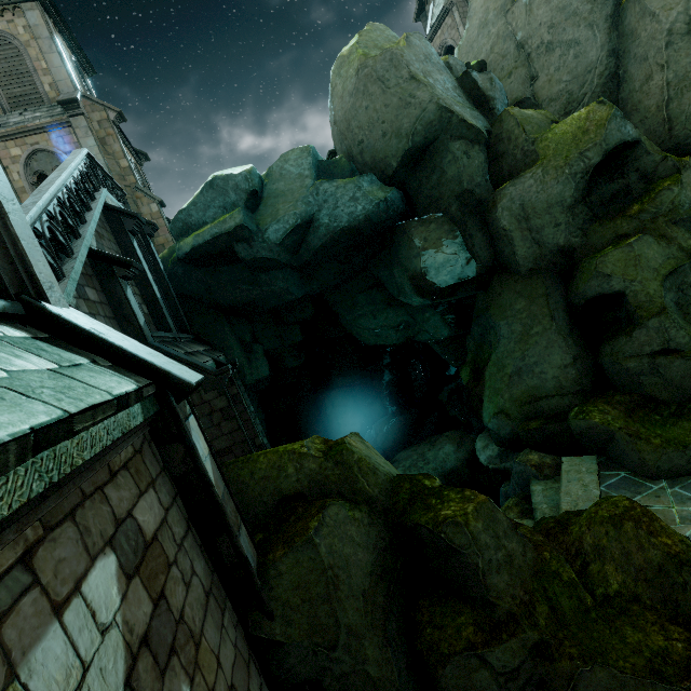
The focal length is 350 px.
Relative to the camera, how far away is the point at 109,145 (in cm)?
1770

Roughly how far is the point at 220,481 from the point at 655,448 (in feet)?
30.7

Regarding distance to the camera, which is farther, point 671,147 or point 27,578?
point 671,147

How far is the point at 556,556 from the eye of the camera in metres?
4.76

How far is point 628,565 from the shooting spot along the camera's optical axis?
4477mm

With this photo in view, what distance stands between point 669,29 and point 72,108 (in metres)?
23.1

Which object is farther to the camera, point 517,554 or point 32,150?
point 32,150

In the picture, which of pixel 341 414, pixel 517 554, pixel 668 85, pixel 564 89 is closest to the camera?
pixel 517 554

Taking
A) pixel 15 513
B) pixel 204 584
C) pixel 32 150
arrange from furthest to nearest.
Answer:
pixel 32 150 > pixel 204 584 > pixel 15 513

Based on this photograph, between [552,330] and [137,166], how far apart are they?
76.6ft

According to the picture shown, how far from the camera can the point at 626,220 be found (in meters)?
9.93

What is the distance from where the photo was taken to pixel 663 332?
8.52 metres

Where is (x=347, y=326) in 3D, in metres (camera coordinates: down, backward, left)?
(-1.03, -18.86, -0.09)

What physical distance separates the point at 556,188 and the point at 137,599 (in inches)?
505

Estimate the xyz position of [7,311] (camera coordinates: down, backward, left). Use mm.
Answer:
(-307, -3123, 3060)

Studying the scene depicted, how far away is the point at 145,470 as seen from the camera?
10.8 feet

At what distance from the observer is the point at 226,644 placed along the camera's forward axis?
3.42 meters

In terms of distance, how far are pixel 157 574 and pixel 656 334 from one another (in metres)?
11.2

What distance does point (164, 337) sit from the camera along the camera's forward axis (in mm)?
10102

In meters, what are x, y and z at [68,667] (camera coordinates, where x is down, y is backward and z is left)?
(1.56, -1.67, 1.34)

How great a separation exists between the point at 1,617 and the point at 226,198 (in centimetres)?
1328

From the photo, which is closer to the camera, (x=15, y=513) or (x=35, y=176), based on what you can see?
(x=15, y=513)

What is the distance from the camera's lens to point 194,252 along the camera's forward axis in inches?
527
